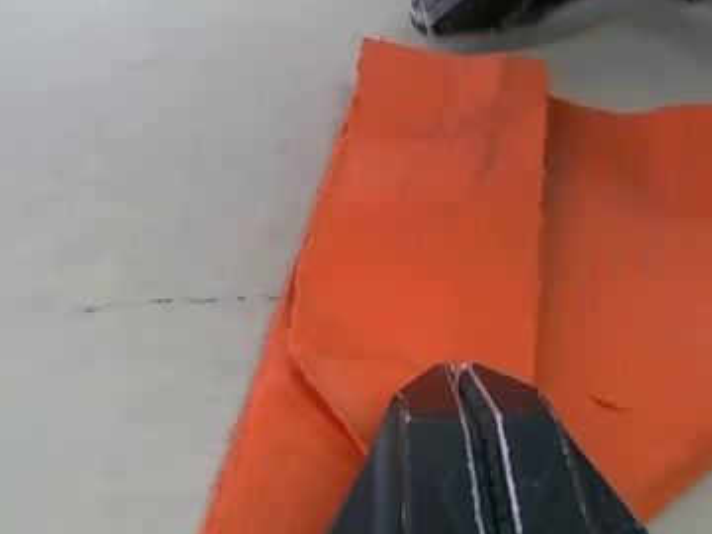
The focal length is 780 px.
Prompt: What's the depth of the spot at (323, 192) in this frame?
A) 13.1 cm
B) 7.4 cm
C) 23.1 cm
Response: A

Prompt: For this image, determine the depth of the spot at (293, 451).
A) 17.0 cm
B) 9.4 cm
Response: B

Prompt: How far away does the spot at (362, 66) sit from the point where this was shot?
A) 15.0 cm
B) 32.5 cm
Response: A

Prompt: which is nearer, the spot at (356, 125) or the spot at (240, 74)
A) the spot at (240, 74)
B) the spot at (356, 125)
Response: B

Prompt: What's the depth of the spot at (240, 459) in this frame?
A) 3.5 cm
B) 9.5 cm
C) 5.7 cm
Response: B

